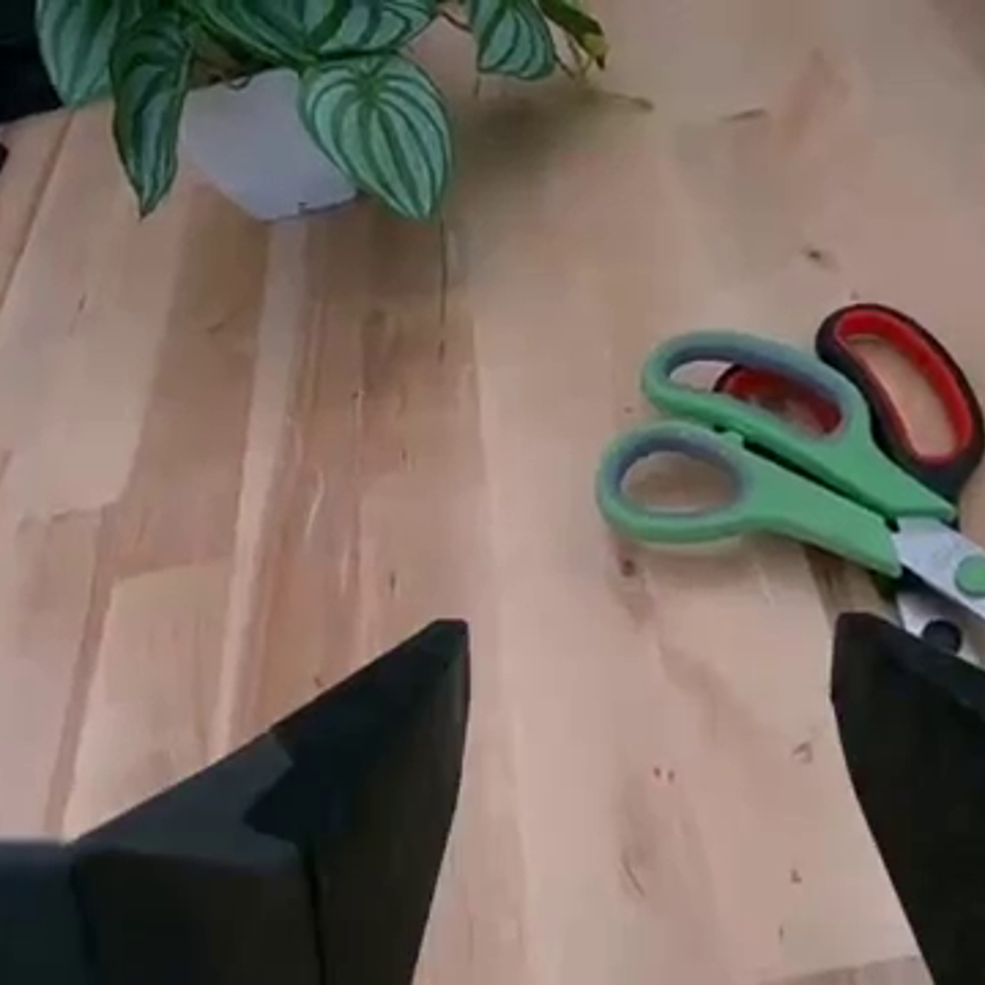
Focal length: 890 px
Prompt: Would a robot be mistaken if it reported that the scissors at x=830, y=493 appears left of the potted plant at x=296, y=83 in the camera image?
Response: yes

Prompt: If a push sent the potted plant at x=296, y=83 sliding away from the scissors at x=830, y=493, which direction would it head from the camera's viewpoint, right or left?
Response: left

